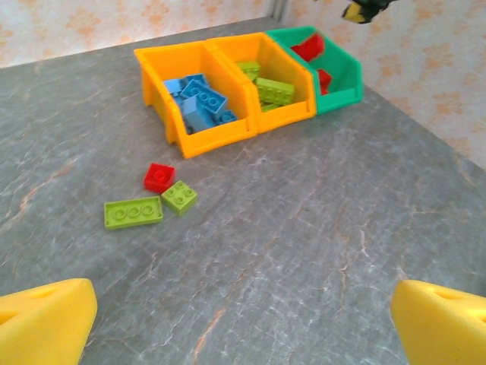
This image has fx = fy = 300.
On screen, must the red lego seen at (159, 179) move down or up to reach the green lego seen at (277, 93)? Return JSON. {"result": "up"}
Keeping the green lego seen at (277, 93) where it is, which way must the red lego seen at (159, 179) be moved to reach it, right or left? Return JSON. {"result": "right"}
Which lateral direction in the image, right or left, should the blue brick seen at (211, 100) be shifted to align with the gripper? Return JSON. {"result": "right"}
